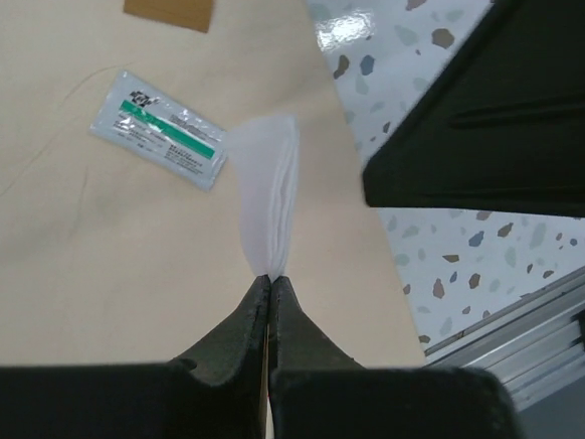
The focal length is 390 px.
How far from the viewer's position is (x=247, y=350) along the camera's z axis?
0.080 metres

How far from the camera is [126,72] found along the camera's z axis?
0.895 feet

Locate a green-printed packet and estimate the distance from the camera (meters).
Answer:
(159, 129), 0.285 meters

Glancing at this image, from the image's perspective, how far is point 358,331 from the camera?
1.181 feet

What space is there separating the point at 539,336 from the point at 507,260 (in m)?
0.104

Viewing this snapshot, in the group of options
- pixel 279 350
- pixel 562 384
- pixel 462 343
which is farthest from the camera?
pixel 562 384

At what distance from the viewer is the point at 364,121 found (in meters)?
0.323

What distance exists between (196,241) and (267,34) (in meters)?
0.166

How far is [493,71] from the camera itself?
0.310ft

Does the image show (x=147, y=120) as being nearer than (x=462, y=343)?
Yes

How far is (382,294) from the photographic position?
0.357 m

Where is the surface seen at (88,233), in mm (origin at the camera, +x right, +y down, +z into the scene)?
(-152, 10, 291)

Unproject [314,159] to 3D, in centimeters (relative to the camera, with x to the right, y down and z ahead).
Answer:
(1.7, -4.8, 31.7)

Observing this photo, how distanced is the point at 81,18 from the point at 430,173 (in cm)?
26.5

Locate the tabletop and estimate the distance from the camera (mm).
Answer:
(450,263), 371 mm

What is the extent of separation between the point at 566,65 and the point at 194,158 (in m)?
0.249

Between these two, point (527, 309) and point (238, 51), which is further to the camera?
point (527, 309)

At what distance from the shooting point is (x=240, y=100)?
0.295 metres

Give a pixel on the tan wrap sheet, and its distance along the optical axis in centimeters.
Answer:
(88, 263), 29.6 centimeters

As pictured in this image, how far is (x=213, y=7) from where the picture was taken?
10.89 inches
